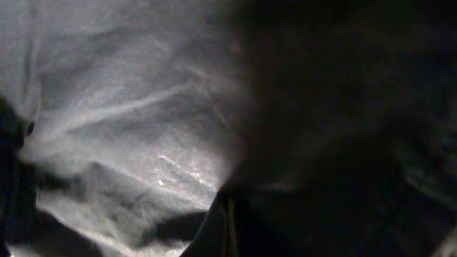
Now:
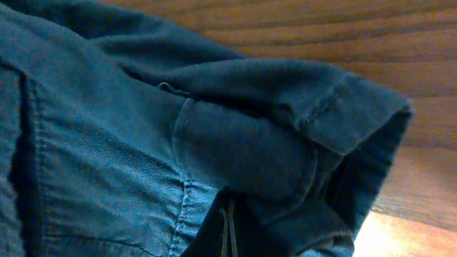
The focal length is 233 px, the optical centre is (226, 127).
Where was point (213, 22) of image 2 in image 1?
out of view
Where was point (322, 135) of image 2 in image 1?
moved
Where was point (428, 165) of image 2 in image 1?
out of view
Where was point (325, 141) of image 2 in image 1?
moved
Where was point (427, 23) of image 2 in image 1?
out of view
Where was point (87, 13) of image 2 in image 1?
out of view
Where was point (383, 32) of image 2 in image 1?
out of view
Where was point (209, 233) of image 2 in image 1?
on the gripper
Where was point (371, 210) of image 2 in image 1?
out of view
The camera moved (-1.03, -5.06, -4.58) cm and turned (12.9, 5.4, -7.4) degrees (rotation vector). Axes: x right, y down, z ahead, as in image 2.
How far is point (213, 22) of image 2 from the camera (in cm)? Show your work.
In image 1: out of view, so can't triangulate
Estimated depth ≈ 8.9 cm
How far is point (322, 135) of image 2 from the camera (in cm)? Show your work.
In image 1: it moved, so can't triangulate
Estimated depth ≈ 7.5 cm
